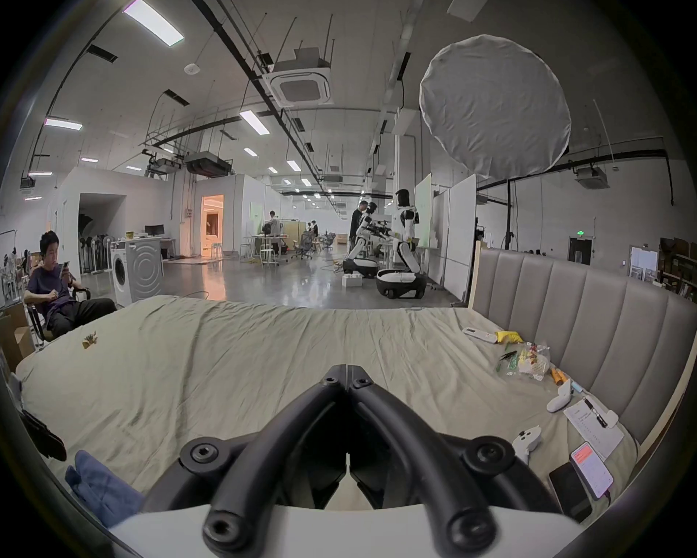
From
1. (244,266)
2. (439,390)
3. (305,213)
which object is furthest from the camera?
(305,213)

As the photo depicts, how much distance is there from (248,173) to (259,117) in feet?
12.053

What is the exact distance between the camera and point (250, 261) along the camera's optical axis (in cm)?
566.0

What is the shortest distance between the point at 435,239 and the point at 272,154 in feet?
21.518

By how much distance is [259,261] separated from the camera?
5.615 metres

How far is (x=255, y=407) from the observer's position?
0.362 meters

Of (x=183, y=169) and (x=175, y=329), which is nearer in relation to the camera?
(x=175, y=329)

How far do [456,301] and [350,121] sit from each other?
6.286m

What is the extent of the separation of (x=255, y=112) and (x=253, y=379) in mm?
4885

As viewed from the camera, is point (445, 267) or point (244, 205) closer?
point (445, 267)

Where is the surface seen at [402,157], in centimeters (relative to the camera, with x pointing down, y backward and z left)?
(-367.3, -545.0, -163.4)

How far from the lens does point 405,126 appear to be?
3.902 metres

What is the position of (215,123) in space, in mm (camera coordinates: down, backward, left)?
(-3898, -3519, 3337)

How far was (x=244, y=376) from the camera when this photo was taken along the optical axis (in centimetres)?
45.7

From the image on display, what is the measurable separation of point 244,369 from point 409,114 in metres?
4.814

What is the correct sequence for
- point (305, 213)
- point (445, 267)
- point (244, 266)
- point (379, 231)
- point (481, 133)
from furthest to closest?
1. point (305, 213)
2. point (244, 266)
3. point (445, 267)
4. point (379, 231)
5. point (481, 133)

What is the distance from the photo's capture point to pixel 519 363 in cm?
47.5

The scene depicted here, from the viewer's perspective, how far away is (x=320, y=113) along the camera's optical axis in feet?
17.029

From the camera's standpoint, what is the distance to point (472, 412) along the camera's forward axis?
0.351m

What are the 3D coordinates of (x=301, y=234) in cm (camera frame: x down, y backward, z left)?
(-152.8, -683.7, 160.1)

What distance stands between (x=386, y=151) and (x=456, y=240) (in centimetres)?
510.9

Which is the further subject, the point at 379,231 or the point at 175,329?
the point at 379,231

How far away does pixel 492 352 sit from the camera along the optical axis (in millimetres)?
580
